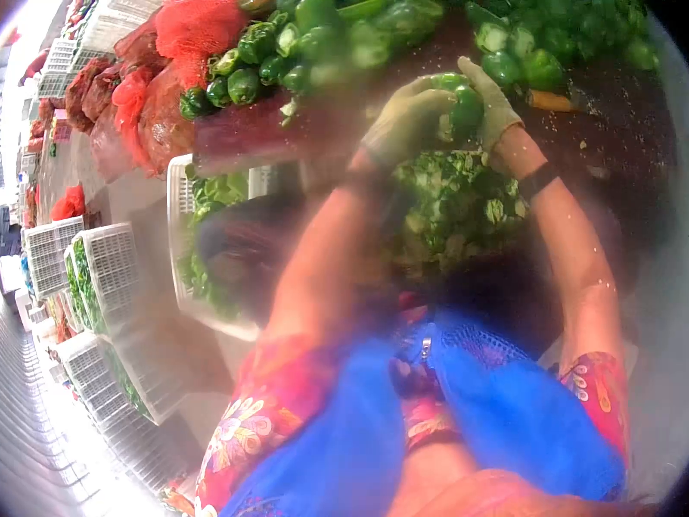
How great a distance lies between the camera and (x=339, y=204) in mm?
304

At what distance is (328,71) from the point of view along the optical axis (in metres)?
0.376

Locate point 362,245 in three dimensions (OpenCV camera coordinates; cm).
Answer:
(1.9, -1.3, 27.9)

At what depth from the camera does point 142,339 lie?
934mm

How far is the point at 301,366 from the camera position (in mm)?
218

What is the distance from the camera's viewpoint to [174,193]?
26.54 inches

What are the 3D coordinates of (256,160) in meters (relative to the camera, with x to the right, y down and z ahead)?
(-0.170, -0.193, 0.475)

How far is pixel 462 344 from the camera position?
25.3 centimetres

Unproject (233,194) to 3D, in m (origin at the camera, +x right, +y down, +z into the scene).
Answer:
(-0.290, -0.170, 0.640)

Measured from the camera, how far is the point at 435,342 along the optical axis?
258 millimetres

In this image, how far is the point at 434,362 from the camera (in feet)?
0.738

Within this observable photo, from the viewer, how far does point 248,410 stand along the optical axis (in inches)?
6.91
